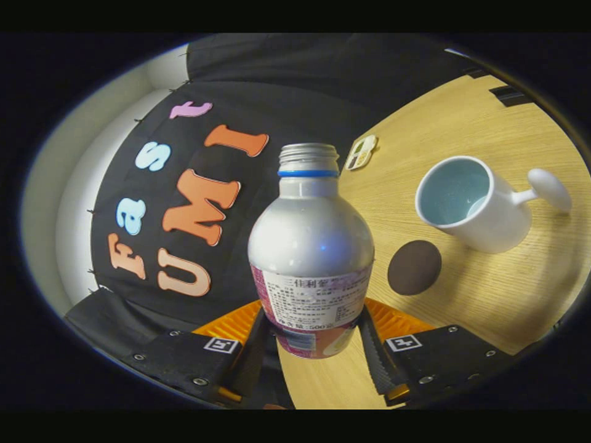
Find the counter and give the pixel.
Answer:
(499,296)

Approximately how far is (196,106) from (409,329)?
36.82 inches

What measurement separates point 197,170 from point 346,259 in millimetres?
726

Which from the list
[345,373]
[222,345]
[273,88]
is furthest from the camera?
[273,88]

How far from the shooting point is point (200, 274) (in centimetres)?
70.2

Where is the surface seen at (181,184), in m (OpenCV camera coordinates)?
(-0.420, -0.161, 0.651)

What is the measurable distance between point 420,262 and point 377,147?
13.33 inches

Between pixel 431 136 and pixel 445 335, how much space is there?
31.5 centimetres

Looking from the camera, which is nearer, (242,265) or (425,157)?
(425,157)

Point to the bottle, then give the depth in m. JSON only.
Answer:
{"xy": [311, 245], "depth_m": 0.077}

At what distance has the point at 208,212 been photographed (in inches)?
26.75

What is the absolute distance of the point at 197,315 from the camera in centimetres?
71.9

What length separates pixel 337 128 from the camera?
691 mm

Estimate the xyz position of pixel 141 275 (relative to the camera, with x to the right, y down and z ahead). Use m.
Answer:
(-0.681, 0.262, 0.665)

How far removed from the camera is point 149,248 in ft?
2.165

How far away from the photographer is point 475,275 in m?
0.116

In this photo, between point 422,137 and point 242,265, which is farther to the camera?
point 242,265

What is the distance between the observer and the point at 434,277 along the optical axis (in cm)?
16.3

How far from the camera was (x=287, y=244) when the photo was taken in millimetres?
79
